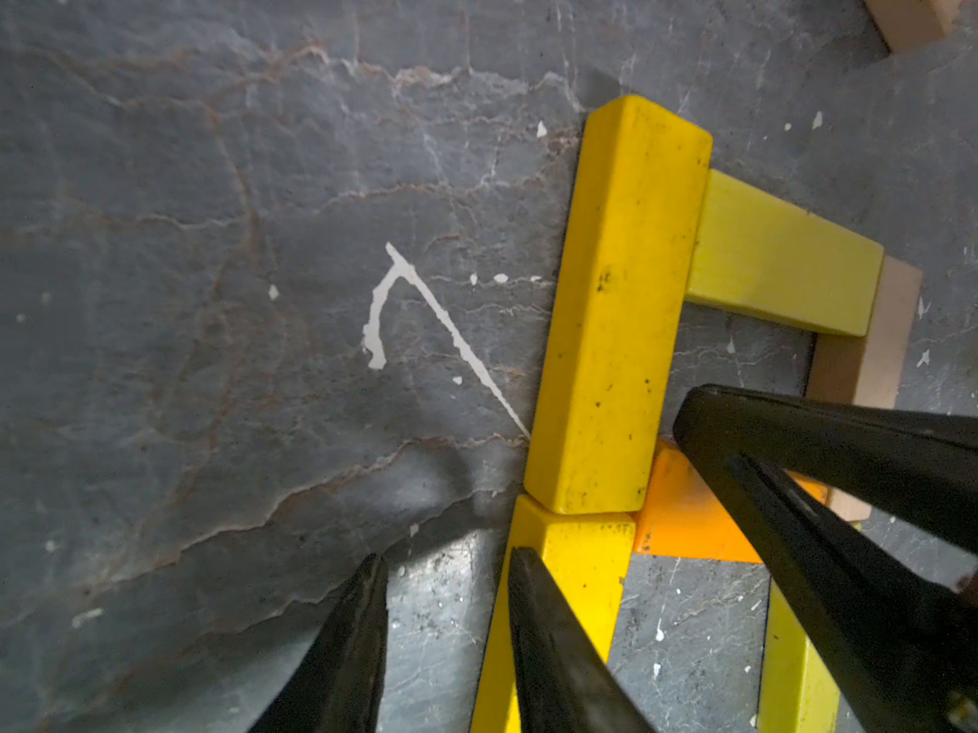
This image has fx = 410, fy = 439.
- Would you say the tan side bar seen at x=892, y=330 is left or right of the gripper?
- right
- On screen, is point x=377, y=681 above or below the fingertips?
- below
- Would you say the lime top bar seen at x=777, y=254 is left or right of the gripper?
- right
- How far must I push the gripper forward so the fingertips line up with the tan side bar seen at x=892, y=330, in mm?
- 69 millimeters
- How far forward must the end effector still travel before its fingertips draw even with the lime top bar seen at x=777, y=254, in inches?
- 2.0 inches
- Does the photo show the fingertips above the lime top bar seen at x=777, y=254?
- no
